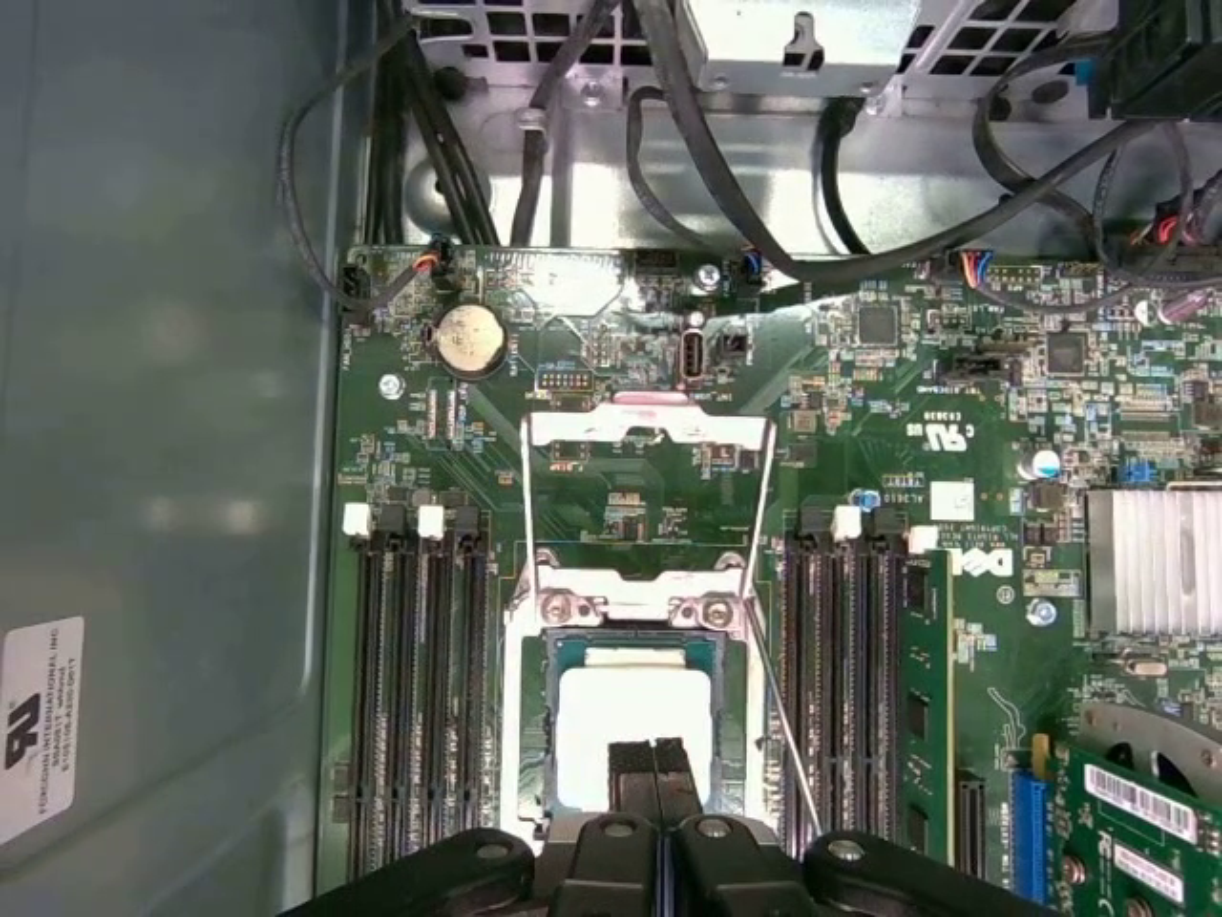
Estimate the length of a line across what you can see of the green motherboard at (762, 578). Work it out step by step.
Actual size ≈ 22.5 cm
Opposite edges: (331, 565), (1088, 588)
Size in the image = √((1088 − 331)² + (588 − 565)²) = 757 px
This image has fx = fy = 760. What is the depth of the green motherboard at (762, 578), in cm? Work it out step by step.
Distance from the camera = focal length × actual size / size in the image = 760 × 22.5 / 757 = 22.6 cm
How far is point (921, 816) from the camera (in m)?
0.201
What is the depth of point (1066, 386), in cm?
22.9
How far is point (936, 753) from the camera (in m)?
0.194
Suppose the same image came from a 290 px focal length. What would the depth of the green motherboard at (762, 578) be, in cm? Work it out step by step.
Distance from the camera = focal length × actual size / size in the image = 290 × 22.5 / 757 = 8.6 cm
